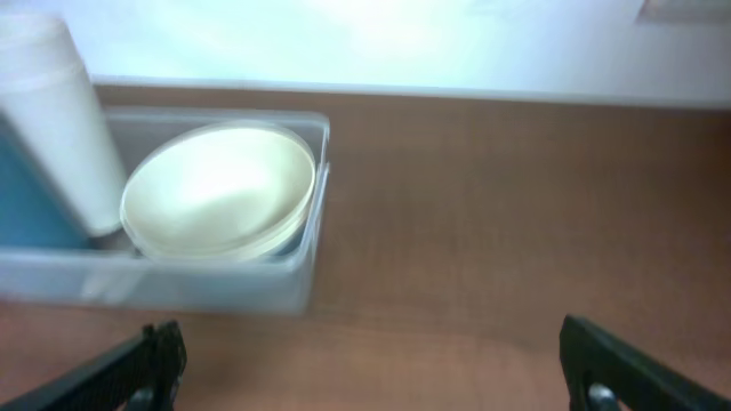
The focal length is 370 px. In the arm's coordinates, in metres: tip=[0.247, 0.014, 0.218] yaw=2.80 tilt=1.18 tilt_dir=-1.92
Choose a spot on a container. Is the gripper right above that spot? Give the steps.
Container: at (82, 277)
Going straight down, the gripper lands: below the picture
Gap right in the picture ≈ -0.229 m
Gap up in the picture ≈ 0.121 m
Picture right, in the arm's axes = (cos(yaw), sin(yaw)) = (cos(2.80), sin(2.80)) = (-0.942, 0.335)
Picture up, in the arm's axes = (-sin(yaw), cos(yaw)) = (-0.335, -0.942)
Move = gap right · picture right + gap up · picture up = -0.229 · (-0.942, 0.335) + 0.121 · (-0.335, -0.942) = (0.175, -0.191) m
Target = tip + move = (0.247, 0.014) + (0.175, -0.191) = (0.422, -0.177) m
Distance to move = √(0.175² + (-0.191)²) = 0.259 m
Lined up (within 0.02 m)? 0.259 ≥ 0.02, so no
